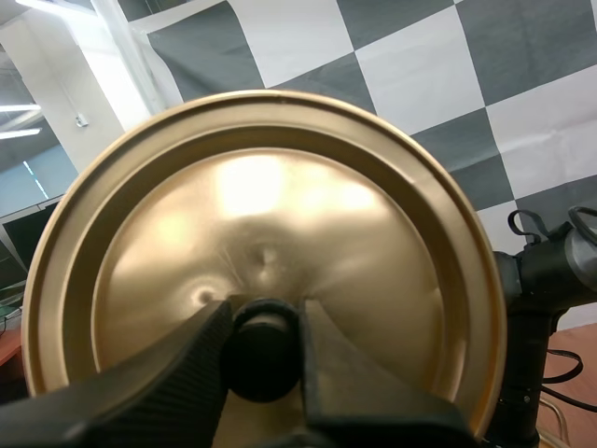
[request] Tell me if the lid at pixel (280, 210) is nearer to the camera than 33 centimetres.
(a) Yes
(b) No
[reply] a
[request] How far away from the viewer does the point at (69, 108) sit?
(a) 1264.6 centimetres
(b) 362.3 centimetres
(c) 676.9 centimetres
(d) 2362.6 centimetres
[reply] b
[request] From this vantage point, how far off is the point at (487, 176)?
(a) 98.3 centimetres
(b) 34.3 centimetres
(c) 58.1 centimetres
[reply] c
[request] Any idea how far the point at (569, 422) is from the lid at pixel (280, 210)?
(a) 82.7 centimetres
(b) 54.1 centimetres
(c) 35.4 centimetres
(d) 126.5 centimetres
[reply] b
